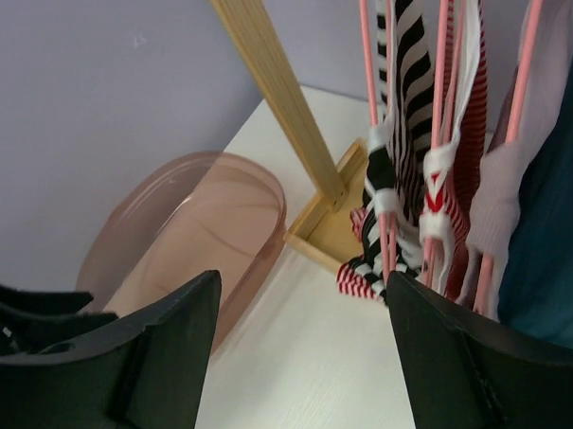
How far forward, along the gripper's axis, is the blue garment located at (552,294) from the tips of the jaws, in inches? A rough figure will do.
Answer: around 4 in
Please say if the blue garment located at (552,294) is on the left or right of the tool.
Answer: right
